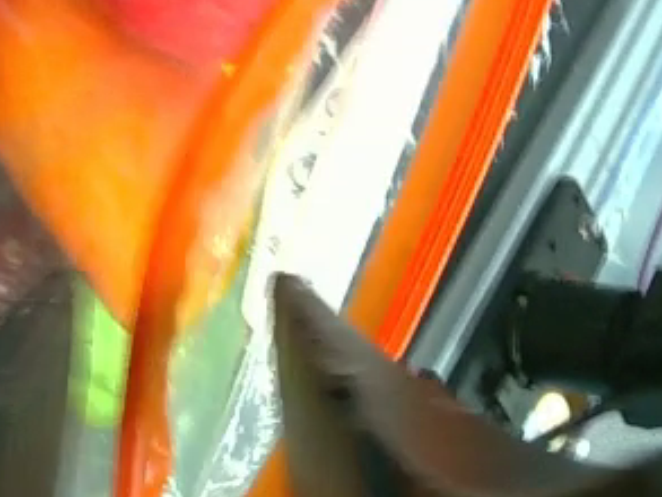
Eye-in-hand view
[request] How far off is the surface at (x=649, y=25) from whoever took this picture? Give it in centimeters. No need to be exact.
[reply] 67
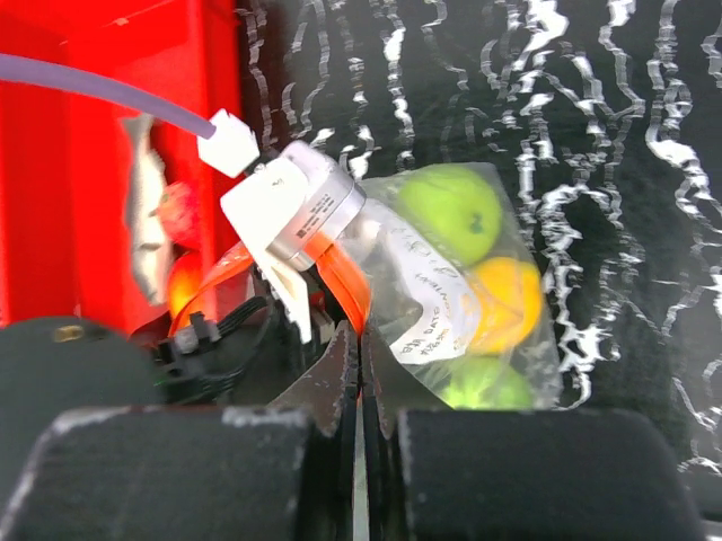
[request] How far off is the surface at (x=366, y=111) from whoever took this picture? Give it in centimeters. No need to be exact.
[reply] 40
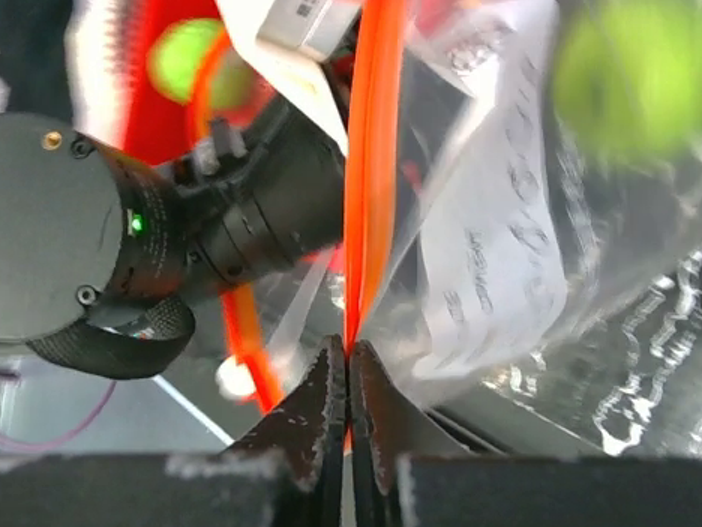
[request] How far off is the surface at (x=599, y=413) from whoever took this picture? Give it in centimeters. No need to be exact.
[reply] 33
